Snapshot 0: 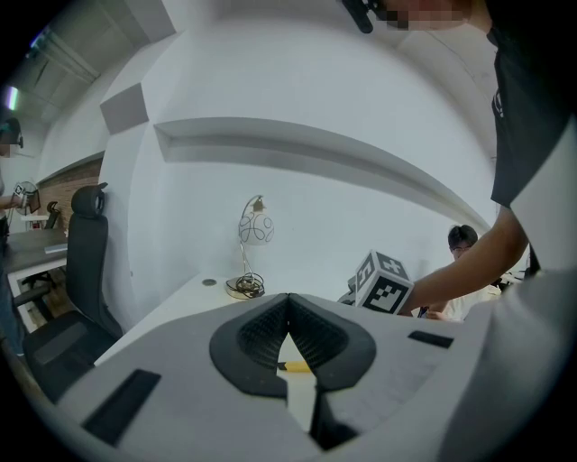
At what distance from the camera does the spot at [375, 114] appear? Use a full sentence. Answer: The depth of the spot at [375, 114] is 49.5 cm.
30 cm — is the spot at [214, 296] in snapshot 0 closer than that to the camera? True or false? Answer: false
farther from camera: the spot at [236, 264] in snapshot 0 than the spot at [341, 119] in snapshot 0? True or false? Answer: true
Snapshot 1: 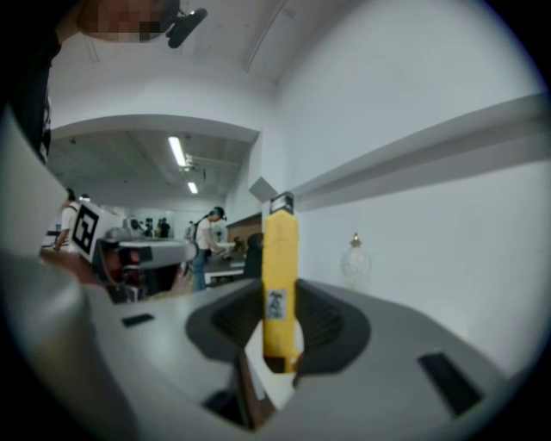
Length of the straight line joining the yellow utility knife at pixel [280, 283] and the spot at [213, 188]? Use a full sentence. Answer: The direct distance between the yellow utility knife at pixel [280, 283] and the spot at [213, 188] works out to 646.5 cm.
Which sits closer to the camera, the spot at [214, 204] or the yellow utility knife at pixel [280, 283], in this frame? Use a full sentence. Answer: Of the spot at [214, 204] and the yellow utility knife at pixel [280, 283], the shallower in depth is the yellow utility knife at pixel [280, 283].
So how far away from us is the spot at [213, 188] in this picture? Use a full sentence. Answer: The range from the camera to the spot at [213, 188] is 560.0 cm.
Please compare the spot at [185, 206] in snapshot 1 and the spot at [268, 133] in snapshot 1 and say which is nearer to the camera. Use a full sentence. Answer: Comparing the spot at [185, 206] in snapshot 1 and the spot at [268, 133] in snapshot 1, the smaller distance from the camera belongs to the spot at [268, 133] in snapshot 1.
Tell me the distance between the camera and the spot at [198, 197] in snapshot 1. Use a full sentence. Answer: The spot at [198, 197] in snapshot 1 lies at roughly 605.9 cm from the camera.
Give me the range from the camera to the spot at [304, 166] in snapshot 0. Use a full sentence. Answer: The spot at [304, 166] in snapshot 0 is at a depth of 65.1 cm.
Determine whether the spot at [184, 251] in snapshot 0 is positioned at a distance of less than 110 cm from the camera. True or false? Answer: true
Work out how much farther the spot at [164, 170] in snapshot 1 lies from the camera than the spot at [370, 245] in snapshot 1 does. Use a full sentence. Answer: Measured from the camera, the spot at [164, 170] in snapshot 1 sits behind the spot at [370, 245] in snapshot 1 by 339.8 cm.
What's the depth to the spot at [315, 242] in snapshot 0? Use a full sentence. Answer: The camera's distance to the spot at [315, 242] in snapshot 0 comes out to 69.9 cm.
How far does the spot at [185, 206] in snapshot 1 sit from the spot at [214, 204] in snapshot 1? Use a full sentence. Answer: The vector from the spot at [214, 204] in snapshot 1 to the spot at [185, 206] in snapshot 1 has a length of 152.1 cm.
